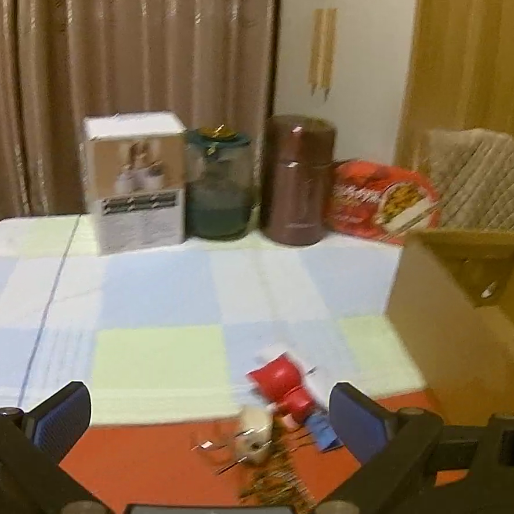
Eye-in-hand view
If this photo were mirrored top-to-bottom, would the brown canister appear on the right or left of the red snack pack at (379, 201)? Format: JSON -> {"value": "left"}
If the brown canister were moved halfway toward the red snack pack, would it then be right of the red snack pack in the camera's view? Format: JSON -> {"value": "no"}
